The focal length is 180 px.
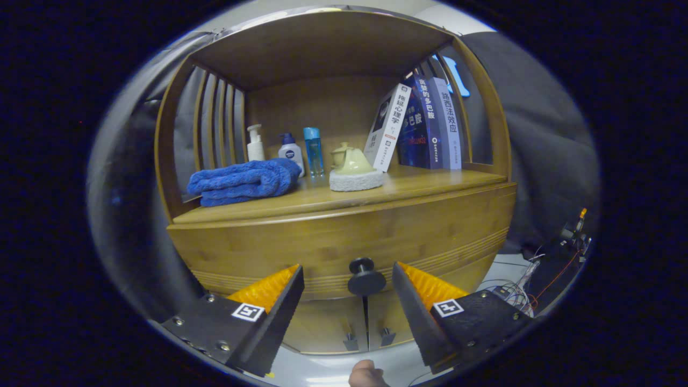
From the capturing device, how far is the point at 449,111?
288mm

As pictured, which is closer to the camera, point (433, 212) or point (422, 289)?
point (422, 289)

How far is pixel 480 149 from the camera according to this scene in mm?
617

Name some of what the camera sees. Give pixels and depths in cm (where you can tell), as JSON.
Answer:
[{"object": "blue towel", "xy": [244, 182], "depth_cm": 21.8}, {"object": "cabinet", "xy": [455, 248], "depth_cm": 20.5}, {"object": "pale teapot", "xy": [352, 160], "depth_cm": 23.3}, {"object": "drawer", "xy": [344, 241], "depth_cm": 18.2}, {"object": "shelf roof", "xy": [323, 48]}]

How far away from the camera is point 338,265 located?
0.189 metres

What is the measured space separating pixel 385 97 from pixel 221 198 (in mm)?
503

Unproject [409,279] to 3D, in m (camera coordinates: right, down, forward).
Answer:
(0.047, 0.068, 0.114)

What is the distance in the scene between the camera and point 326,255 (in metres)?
0.184

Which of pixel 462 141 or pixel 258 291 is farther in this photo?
pixel 462 141

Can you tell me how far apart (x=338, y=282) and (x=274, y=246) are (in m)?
0.091

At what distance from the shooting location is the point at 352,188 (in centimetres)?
22.1

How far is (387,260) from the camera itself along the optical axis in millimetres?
195

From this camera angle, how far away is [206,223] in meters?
0.161

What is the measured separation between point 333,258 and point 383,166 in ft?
0.851

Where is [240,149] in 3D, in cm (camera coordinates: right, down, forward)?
(-30.5, -17.2, 41.9)

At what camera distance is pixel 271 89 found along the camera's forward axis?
428 millimetres

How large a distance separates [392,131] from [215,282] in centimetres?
46.4

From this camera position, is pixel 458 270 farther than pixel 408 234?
Yes
